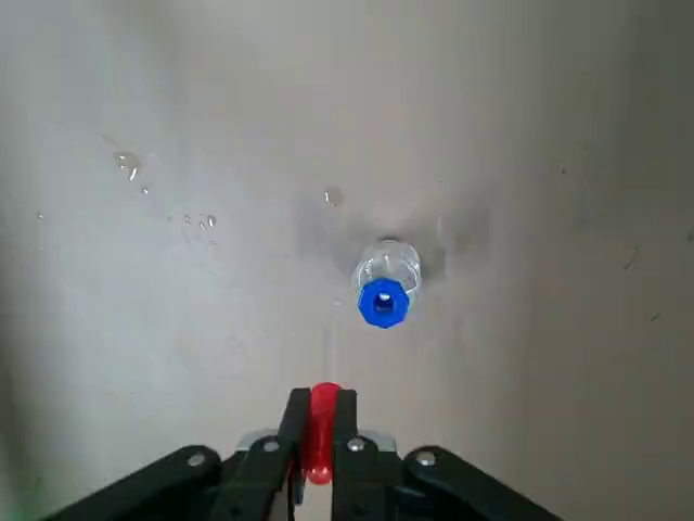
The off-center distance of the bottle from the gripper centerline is 32 mm to the right.
